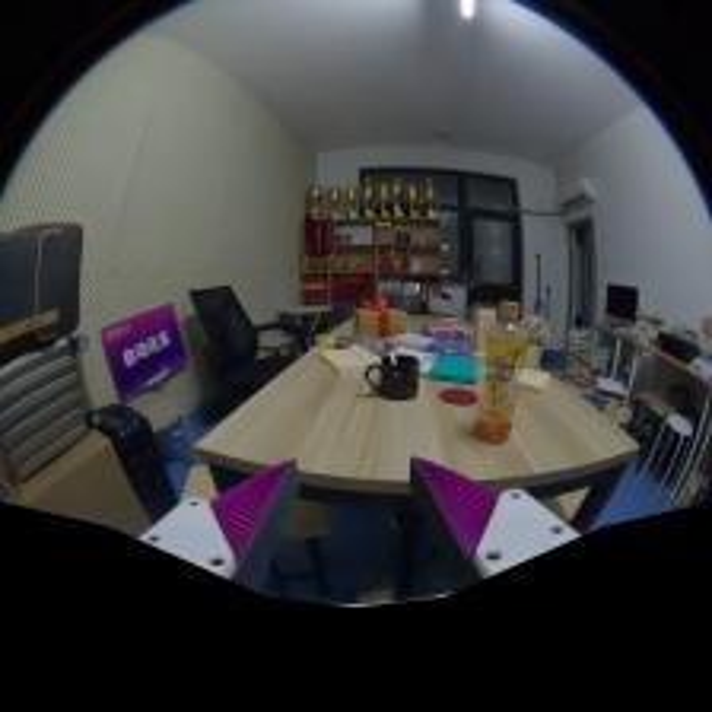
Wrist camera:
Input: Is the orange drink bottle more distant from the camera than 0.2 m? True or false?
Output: true
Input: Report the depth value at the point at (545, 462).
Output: 0.32 m
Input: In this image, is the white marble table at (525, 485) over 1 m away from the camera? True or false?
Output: not found
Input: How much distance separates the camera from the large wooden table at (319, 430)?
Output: 0.45 m
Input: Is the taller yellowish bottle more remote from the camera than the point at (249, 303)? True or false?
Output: false
